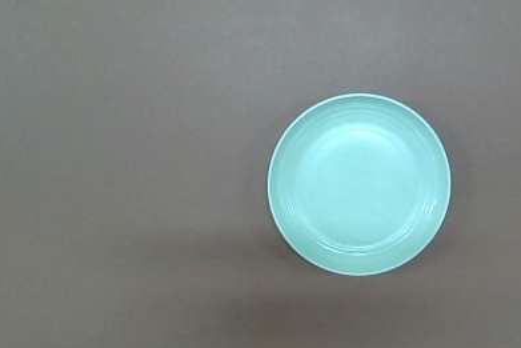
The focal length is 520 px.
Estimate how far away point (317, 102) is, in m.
0.569
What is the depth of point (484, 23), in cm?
55.7
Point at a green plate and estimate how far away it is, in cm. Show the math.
Position in the image: (360, 184)
Edge pixels: (267, 184), (451, 184)
Size in pixels = 451 − 267 = 184 px
Physical size ≈ 19.8 cm
Depth = focal length × physical size ÷ size in pixels = 520 × 19.8 ÷ 184 = 56.0 cm
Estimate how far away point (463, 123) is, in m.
0.573
